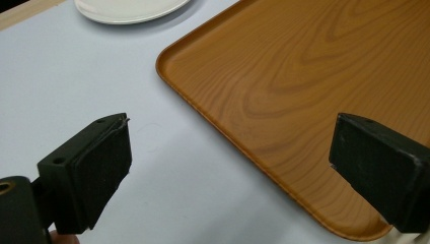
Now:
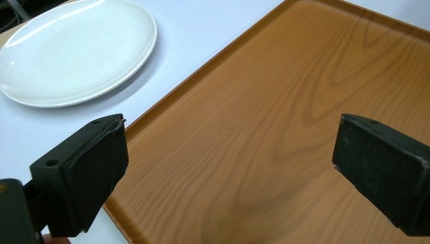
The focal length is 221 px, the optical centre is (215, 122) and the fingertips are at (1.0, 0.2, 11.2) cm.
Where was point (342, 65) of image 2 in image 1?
[362, 2]
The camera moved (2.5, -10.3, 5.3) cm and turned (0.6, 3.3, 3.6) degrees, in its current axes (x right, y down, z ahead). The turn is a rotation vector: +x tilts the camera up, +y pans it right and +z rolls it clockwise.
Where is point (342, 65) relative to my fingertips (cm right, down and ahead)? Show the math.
In image 1: (362, 2)
Lens distortion: small
With the camera's turn undone = (362, 2) rotated by (-0.6, -3.3, -3.6) degrees = (336, 1)
Parallax in y = 1 − 65 = -64 px
Pixels from centre = 1 − 122 = -121 px
Depth = (focal length × move down − pixels from centre × move ahead) / parallax = (221 × (-10.3) − (-121) × 5.3) / (-64) = (-2276.3 − (-641.3)) / (-64) = -1635 / (-64) = 25.5 cm
Right of the camera ≈ 14.8 cm
Down from the camera ≈ -6.6 cm
From the fingertips = (right, down, depth) − fingertips = (14.8, -6.6, 25.5) − (1.0, 0.2, 11.2) = (13.8, -6.8, 14.3) cm
Would the fingertips close on that exact spot? no
